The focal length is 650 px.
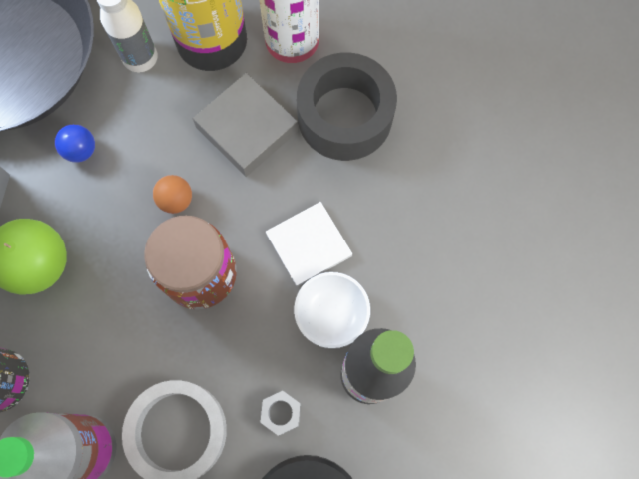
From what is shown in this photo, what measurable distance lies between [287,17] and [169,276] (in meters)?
0.309

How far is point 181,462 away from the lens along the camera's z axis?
0.668m

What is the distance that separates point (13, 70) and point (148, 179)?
222 millimetres

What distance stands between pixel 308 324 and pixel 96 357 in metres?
0.229

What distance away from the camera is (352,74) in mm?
755

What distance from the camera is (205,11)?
683 mm

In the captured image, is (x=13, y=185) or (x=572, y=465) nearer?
(x=572, y=465)

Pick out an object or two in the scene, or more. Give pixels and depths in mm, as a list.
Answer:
- bottle [378, 366]: 472 mm
- bowl [331, 310]: 708 mm
- nut [268, 406]: 664 mm

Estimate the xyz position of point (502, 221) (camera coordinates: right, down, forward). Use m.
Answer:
(0.208, -0.021, 0.741)

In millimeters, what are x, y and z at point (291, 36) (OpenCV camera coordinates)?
(-32, -231, 742)

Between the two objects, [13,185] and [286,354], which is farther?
[13,185]

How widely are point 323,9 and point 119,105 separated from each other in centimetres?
27.9

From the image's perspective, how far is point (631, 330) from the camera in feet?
2.321

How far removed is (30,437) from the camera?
0.535 metres

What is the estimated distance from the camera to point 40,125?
30.41 inches

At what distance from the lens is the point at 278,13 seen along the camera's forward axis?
2.308ft

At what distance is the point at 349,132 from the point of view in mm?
719
